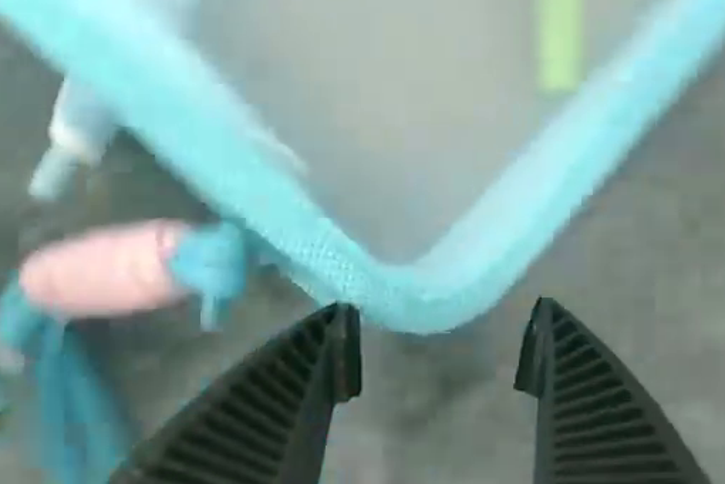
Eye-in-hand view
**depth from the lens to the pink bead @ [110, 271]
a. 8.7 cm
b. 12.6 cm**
b.

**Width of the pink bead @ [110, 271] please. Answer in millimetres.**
18 mm

